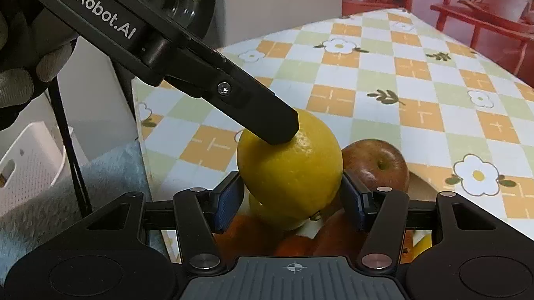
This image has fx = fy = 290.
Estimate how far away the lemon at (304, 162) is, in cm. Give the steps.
Actual size ≈ 4.6 cm
Endpoints: (246, 185), (340, 148)
Size in pixels = √((340 - 246)² + (185 - 148)²) = 101 px
Depth = focal length × actual size / size in pixels = 290 × 4.6 / 101 = 13.2 cm
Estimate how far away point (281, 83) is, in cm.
37.9
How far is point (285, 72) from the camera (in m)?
0.400
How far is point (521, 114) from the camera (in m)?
0.312
